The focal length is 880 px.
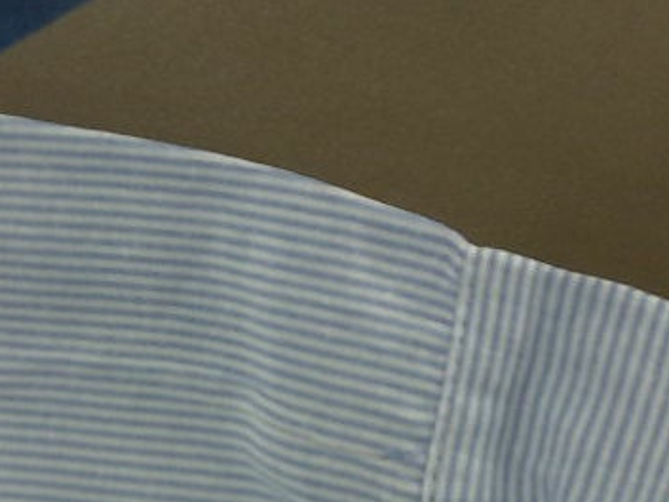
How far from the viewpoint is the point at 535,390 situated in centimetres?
15.7

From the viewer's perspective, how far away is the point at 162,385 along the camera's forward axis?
0.548 feet

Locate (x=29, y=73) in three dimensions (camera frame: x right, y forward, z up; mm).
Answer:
(-58, 172, 34)

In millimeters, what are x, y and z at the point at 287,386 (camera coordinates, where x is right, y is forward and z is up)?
(-9, 161, -25)

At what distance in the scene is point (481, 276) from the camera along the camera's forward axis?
0.517ft

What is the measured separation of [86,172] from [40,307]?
2.7cm

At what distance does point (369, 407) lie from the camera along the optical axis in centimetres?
15.8

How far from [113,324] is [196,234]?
2.4cm

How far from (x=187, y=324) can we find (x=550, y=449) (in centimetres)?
7.1

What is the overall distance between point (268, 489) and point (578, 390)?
60 millimetres

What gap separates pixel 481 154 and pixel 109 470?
92 mm

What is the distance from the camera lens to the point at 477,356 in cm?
15.7

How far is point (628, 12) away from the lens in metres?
0.16

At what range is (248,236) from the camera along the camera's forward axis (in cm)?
16.5

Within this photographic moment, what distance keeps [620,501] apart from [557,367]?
0.03m

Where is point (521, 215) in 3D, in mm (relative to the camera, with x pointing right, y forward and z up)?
(35, 162, 6)

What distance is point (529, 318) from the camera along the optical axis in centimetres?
15.6

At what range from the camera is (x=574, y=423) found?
0.508 feet
